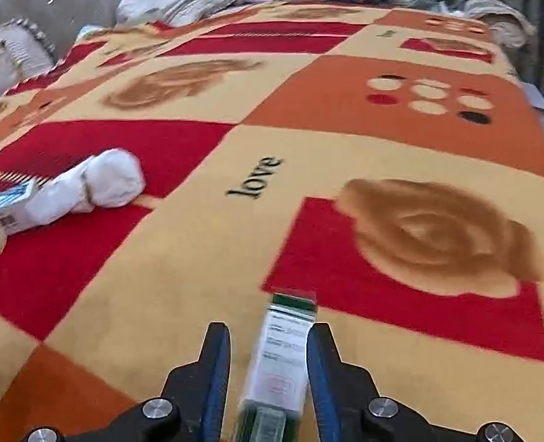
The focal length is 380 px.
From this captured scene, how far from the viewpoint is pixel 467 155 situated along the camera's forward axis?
0.29 m

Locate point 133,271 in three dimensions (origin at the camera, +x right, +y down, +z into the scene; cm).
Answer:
(-8.4, 3.0, 22.0)

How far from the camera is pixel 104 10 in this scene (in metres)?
1.41

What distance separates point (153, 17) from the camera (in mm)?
1344

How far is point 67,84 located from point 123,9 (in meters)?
0.96

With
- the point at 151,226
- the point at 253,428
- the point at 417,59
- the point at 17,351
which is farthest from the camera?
the point at 417,59

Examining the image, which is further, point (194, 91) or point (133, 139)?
point (194, 91)

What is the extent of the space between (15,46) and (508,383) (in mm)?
1339

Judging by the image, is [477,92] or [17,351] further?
[477,92]

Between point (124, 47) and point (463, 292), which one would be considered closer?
point (463, 292)

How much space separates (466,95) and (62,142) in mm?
472

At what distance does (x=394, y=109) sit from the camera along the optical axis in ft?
1.20

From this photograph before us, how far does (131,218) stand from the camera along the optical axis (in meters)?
0.26

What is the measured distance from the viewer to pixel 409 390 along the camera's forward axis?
15.0 cm

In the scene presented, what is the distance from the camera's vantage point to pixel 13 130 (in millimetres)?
584

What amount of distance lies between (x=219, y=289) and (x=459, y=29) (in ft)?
2.70

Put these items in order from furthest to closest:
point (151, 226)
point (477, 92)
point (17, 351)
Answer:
1. point (477, 92)
2. point (151, 226)
3. point (17, 351)

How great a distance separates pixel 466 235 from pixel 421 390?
4.45 inches

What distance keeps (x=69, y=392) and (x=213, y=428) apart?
12.7cm

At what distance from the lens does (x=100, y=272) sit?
22.1 cm

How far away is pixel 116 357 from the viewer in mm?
174

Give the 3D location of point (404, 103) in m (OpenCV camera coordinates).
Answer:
(0.140, -0.126, 0.377)

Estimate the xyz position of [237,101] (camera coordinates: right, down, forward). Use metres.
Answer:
(-0.037, -0.131, 0.406)
